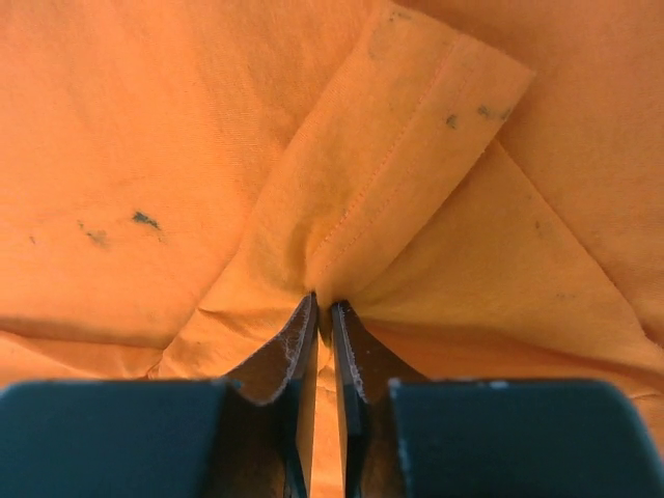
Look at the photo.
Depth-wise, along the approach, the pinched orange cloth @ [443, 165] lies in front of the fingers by 0.9 centimetres.
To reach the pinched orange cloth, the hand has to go right.
